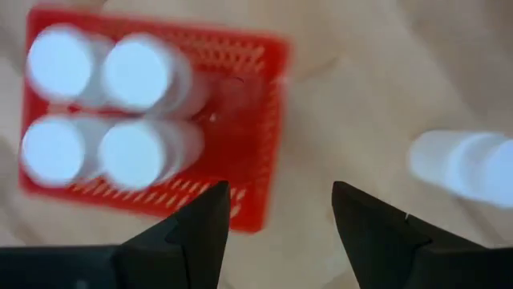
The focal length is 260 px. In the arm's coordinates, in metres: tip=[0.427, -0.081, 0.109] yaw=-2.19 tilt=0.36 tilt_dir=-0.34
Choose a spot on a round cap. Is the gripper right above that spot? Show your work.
Round cap: pixel (52, 143)
Where the gripper would land: (284, 170)
Offset right in the picture: about -0.124 m
Offset up in the picture: about 0.022 m
Picture right, in the arm's axes = (cos(yaw), sin(yaw)) = (cos(-2.19), sin(-2.19)) = (-0.580, -0.814)
Picture up, in the arm's axes = (-sin(yaw), cos(yaw)) = (0.814, -0.580)
Move = offset right * picture right + offset up * picture up = -0.124 * (-0.580, -0.814) + 0.022 * (0.814, -0.580) = (0.090, 0.088) m
New position = tip + move = (0.427, -0.081) + (0.090, 0.088) = (0.517, 0.007) m
Distance to move = sqrt(0.090^2 + 0.088^2) = 0.126 m
Lined up (within 0.02 m)? 0.126 >= 0.02, so no
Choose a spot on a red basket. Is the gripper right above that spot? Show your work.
Red basket: pixel (237, 109)
Where the gripper would land: (284, 170)
Offset right in the picture: about -0.036 m
Offset up in the picture: about 0.048 m
Picture right, in the arm's axes = (cos(yaw), sin(yaw)) = (cos(-2.19), sin(-2.19)) = (-0.580, -0.814)
Picture up, in the arm's axes = (-sin(yaw), cos(yaw)) = (0.814, -0.580)
Move = offset right * picture right + offset up * picture up = -0.036 * (-0.580, -0.814) + 0.048 * (0.814, -0.580) = (0.060, 0.001) m
New position = tip + move = (0.427, -0.081) + (0.060, 0.001) = (0.487, -0.080) m
Distance to move = sqrt(0.060^2 + 0.001^2) = 0.060 m
Lined up (within 0.02 m)? 0.060 >= 0.02, so no
